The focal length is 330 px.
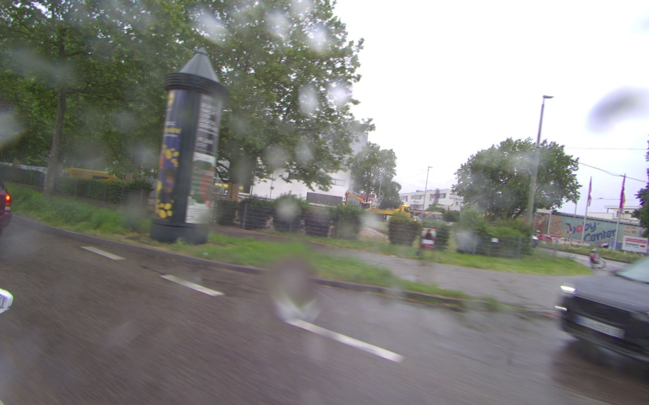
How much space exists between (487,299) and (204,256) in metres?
6.43

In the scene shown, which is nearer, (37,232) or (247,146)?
(37,232)

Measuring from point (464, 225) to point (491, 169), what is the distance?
5788 cm

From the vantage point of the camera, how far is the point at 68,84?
1397 centimetres

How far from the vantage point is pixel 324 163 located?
75.6ft

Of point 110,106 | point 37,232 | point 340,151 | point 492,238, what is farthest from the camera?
point 340,151

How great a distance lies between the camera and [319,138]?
64.8ft

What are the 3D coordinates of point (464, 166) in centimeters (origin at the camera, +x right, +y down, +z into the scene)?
(3087, -959, 7417)

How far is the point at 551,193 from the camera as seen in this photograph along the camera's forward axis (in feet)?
226

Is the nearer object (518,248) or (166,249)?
(166,249)

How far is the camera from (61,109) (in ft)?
45.8

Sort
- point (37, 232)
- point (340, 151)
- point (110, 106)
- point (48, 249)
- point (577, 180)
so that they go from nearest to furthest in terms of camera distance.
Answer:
point (48, 249) < point (37, 232) < point (110, 106) < point (340, 151) < point (577, 180)

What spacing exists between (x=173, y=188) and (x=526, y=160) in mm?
75249

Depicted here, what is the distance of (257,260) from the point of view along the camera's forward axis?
789 centimetres

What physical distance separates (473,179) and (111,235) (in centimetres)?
7514

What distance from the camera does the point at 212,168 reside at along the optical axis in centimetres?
951

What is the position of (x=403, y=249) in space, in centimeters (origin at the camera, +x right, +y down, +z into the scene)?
(370, 173, 1582)

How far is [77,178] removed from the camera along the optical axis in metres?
29.3

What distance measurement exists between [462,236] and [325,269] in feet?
43.5

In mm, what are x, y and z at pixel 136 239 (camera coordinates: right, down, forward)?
(-5001, 711, 8796)

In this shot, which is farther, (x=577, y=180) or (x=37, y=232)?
(x=577, y=180)

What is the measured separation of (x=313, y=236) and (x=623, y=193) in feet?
191

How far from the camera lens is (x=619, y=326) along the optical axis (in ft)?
14.1
